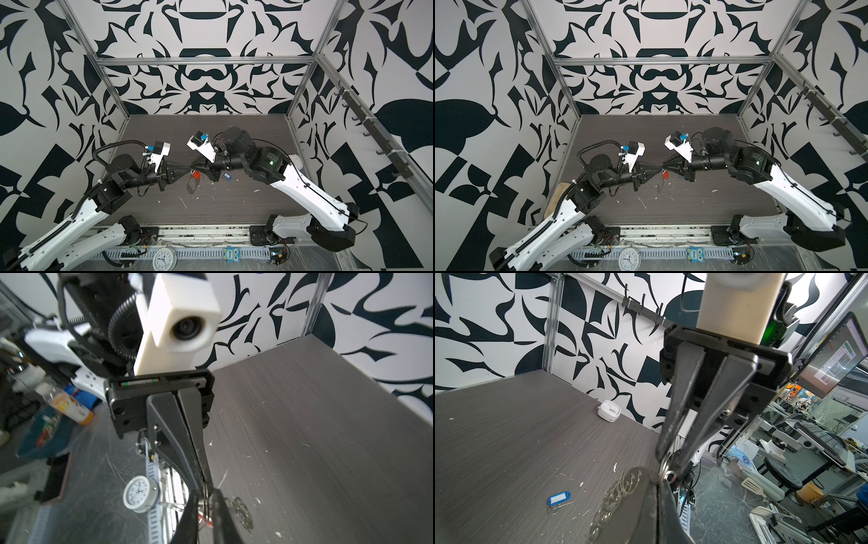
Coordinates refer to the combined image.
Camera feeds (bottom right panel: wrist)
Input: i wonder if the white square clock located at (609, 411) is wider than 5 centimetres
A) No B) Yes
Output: B
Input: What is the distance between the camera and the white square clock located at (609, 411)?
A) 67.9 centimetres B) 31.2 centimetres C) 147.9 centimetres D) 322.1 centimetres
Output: A
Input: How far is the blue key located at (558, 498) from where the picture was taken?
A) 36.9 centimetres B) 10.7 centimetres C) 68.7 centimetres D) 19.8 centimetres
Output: A
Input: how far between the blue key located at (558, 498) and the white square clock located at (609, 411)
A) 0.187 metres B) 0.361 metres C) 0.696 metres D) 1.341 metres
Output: B
